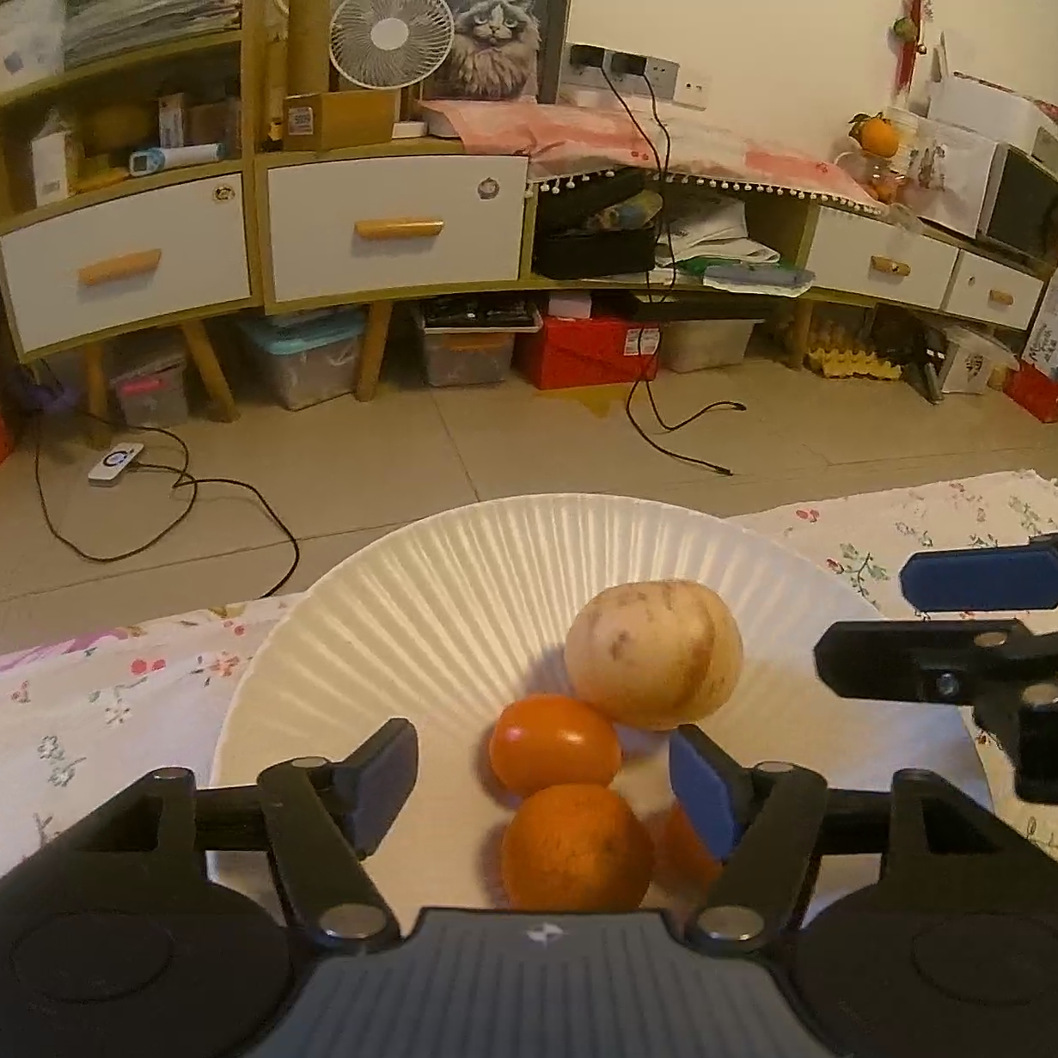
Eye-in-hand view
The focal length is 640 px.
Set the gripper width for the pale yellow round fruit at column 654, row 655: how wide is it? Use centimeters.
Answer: 4.9 cm.
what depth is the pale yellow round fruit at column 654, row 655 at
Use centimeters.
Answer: 16.1 cm.
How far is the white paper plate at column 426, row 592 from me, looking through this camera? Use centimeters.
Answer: 19.6 cm.
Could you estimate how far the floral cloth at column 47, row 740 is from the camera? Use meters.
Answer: 0.168 m.
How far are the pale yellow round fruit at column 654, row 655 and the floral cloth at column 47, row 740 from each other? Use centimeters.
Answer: 20.3 cm.
